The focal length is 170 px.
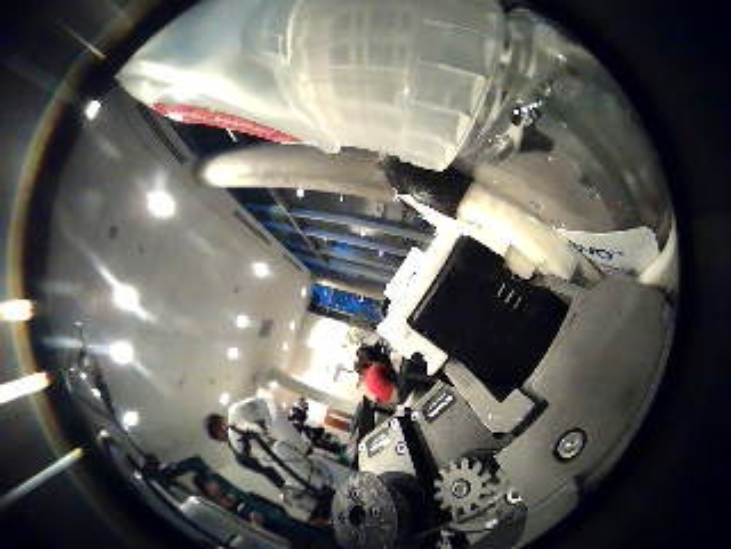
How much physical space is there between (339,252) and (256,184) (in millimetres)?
3766

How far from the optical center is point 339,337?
21.456 ft

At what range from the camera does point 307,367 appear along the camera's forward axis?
590.5 centimetres

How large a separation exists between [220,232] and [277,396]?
5.87 m

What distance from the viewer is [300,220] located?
416.2cm

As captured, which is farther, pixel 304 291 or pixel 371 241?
pixel 304 291

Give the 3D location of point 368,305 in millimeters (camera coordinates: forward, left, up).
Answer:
(7013, -144, -1426)

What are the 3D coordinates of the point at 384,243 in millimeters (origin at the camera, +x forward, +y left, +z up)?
(4064, -463, 640)

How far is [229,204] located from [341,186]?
119.86 inches

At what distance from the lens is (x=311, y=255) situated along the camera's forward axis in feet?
19.95

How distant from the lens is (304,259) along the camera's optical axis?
614.9 centimetres

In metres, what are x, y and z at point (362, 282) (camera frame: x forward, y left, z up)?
(6.630, 0.128, -0.458)

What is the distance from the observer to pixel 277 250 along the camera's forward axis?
485.2cm

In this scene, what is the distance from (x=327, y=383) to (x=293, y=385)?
1283 mm

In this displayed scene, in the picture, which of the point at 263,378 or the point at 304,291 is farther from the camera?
the point at 304,291

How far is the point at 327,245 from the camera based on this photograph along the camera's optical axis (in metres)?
5.53

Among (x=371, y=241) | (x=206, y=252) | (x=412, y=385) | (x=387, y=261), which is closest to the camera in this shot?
(x=412, y=385)

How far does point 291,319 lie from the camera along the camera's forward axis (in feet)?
19.91

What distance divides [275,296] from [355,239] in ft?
10.29

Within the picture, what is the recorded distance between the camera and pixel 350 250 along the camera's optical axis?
5437mm

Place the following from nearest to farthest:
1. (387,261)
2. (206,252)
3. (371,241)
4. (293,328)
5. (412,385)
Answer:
1. (412,385)
2. (206,252)
3. (371,241)
4. (387,261)
5. (293,328)

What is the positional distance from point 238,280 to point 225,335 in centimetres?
137.3

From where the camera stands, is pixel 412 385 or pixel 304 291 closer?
pixel 412 385
